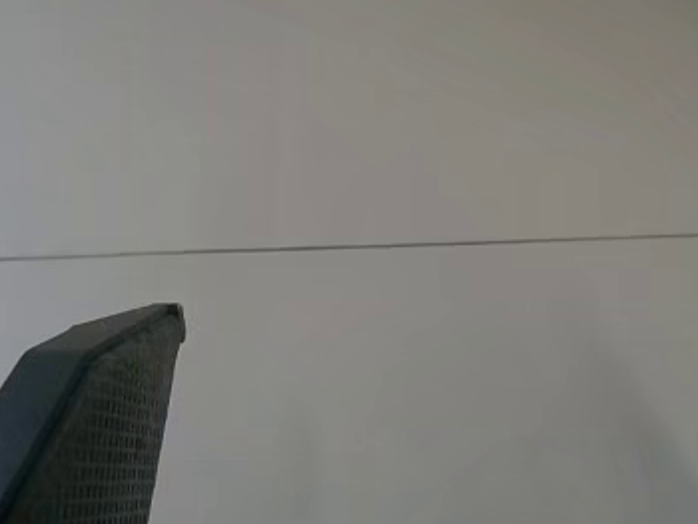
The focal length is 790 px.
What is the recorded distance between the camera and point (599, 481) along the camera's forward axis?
0.167 m

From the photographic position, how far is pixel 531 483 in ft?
0.554

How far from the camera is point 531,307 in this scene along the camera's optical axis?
21.1 cm

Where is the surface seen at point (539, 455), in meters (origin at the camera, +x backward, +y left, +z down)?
(-0.174, -0.042, 0.043)

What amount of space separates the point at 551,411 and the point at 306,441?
0.189 ft

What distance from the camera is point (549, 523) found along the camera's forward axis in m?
0.161

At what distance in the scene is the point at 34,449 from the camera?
0.065 meters

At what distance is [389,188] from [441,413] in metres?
0.091

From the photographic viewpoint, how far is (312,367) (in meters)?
0.197

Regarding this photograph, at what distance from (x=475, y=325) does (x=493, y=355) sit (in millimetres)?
11

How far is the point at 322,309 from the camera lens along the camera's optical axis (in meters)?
0.214

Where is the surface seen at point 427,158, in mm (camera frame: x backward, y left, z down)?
(-265, -26, -34)

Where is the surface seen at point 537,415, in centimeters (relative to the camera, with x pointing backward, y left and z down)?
(-18.3, -4.4, 3.6)

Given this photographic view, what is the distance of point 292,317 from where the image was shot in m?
0.212

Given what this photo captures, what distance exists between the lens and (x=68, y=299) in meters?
0.221

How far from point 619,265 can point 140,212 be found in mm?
146

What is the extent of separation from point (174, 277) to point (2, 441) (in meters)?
0.163
